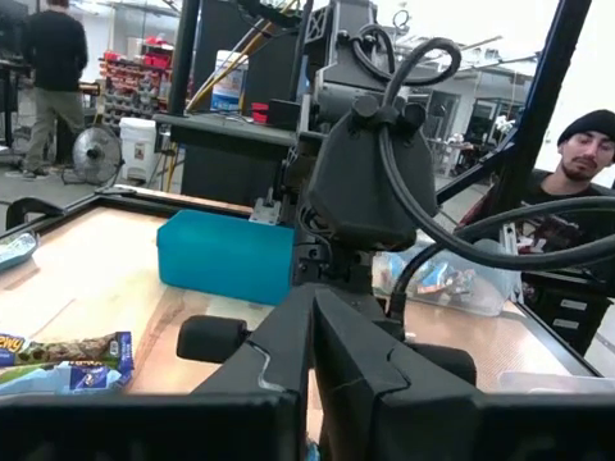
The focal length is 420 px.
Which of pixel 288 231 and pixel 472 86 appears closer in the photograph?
pixel 288 231

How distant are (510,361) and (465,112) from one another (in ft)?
11.266

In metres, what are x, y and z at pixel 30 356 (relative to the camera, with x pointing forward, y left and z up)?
(0.321, 0.230, -0.105)

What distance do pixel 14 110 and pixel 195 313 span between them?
4.041 m

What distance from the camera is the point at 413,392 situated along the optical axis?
59 mm

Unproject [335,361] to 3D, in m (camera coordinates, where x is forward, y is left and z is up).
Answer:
(0.080, -0.005, -0.025)

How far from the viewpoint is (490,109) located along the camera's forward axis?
3.495 m

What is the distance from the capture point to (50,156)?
3412 millimetres

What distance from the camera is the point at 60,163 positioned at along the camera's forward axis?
3470 mm

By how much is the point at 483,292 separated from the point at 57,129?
3748 millimetres

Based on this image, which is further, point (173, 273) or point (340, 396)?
point (173, 273)

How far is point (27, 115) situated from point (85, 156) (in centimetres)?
85.2

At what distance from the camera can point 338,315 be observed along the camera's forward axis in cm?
8.9

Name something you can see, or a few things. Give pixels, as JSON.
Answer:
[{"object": "person", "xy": [590, 142]}]

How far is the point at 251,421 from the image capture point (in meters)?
0.035

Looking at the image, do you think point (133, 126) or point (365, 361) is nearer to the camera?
point (365, 361)

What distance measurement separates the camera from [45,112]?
10.657 feet

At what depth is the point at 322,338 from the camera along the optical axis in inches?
3.51
